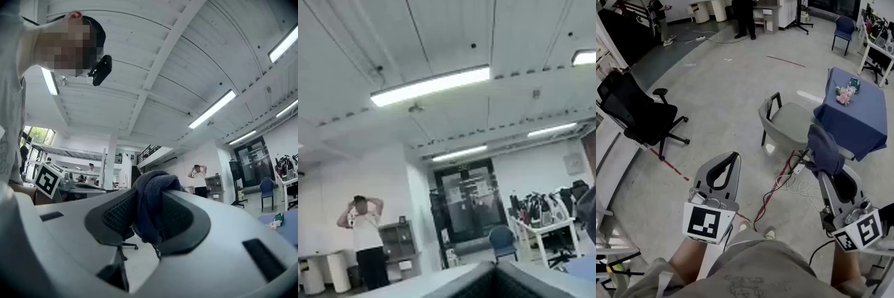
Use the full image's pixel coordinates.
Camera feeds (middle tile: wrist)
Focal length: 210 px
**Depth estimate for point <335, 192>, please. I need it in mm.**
3987 mm.

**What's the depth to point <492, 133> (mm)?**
4578 mm.

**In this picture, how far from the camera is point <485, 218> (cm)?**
518.0 cm.

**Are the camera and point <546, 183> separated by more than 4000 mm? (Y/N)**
Y.

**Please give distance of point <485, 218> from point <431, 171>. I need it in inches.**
76.9 in.

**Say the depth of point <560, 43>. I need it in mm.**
2097 mm.

